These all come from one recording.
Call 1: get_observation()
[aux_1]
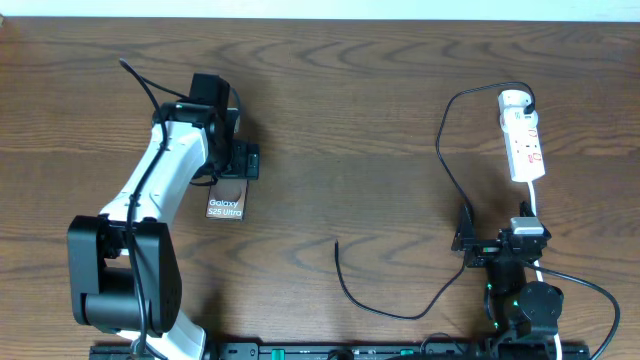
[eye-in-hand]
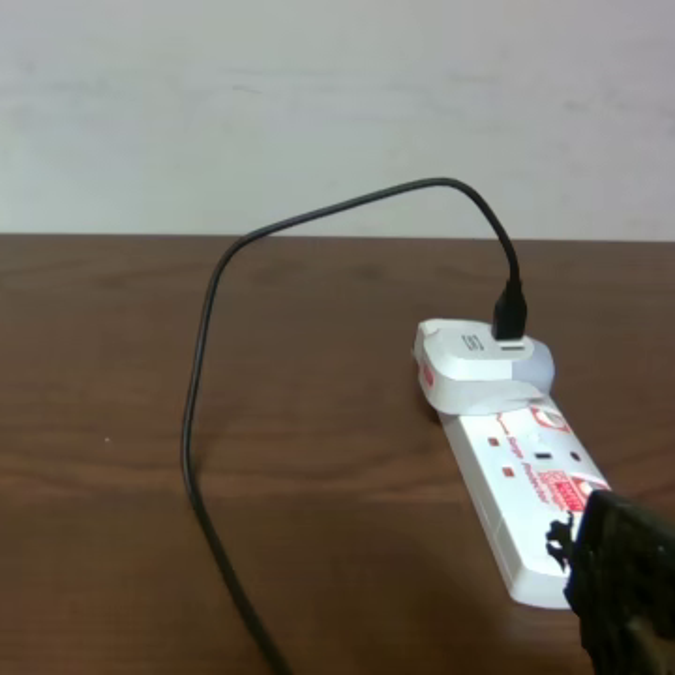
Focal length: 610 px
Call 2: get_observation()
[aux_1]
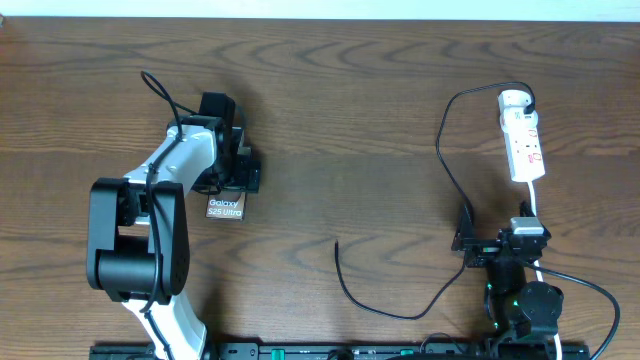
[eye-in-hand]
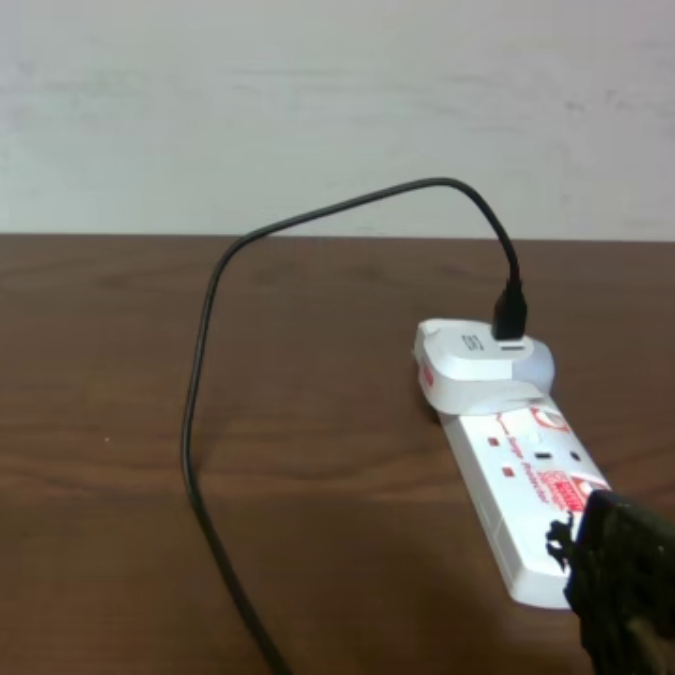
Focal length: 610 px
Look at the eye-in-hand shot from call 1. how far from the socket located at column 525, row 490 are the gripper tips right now 241 millimetres
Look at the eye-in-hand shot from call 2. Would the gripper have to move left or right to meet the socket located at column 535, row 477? Right
